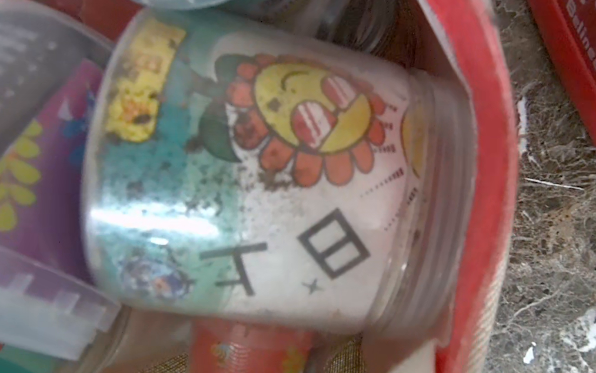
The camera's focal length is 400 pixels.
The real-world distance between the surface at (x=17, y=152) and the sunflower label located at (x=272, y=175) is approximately 5.8 centimeters.
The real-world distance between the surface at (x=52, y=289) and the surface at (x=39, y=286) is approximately 0.2 centimeters.
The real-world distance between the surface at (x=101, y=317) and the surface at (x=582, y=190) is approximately 27.7 centimeters.
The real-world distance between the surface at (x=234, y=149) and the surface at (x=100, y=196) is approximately 2.8 centimeters.
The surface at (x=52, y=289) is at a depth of 9.9 centimeters.
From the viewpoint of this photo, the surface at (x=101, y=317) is 10.4 centimeters away.
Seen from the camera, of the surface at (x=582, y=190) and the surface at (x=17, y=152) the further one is the surface at (x=582, y=190).
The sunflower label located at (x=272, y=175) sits 9.2 centimeters from the camera.
